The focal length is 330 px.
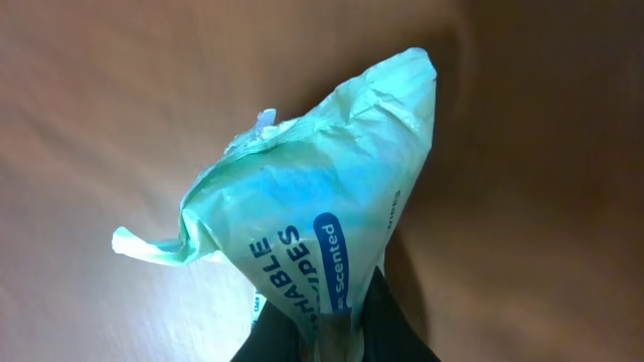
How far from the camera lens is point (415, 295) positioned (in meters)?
0.128

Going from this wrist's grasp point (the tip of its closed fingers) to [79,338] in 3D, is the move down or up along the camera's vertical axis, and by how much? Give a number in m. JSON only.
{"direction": "down", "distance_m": 0.032}

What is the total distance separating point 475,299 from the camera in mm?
127

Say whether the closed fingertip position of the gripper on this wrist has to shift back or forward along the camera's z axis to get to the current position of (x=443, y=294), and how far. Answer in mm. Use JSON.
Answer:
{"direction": "forward", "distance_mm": 33}

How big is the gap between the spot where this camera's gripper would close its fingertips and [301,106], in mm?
67

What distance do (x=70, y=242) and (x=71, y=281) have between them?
0.016 m

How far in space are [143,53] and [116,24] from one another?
1.4 centimetres

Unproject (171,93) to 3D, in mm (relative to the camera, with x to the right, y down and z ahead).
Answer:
(-55, -32, 120)

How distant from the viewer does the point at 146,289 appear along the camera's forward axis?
0.430 feet

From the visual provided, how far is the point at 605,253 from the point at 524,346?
0.155 feet

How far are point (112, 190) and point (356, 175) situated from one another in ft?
0.335

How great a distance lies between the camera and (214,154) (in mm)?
123

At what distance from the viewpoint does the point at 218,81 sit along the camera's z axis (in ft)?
0.392

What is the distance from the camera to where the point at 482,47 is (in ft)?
0.377

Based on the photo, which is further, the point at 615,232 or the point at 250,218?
the point at 615,232

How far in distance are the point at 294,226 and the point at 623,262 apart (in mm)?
134

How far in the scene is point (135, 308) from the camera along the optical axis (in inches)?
5.22

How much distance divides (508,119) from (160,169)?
13.1 cm

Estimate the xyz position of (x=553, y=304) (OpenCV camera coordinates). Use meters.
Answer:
(0.092, 0.049, 0.127)

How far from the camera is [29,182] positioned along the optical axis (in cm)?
12.7

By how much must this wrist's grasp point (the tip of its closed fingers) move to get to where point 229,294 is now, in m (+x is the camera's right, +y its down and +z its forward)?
(-0.035, 0.011, 0.036)

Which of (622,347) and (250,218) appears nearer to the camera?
(250,218)

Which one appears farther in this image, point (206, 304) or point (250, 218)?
point (206, 304)

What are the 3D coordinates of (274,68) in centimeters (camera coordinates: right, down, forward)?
(-1.6, -4.0, 11.8)

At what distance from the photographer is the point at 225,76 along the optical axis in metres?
0.119
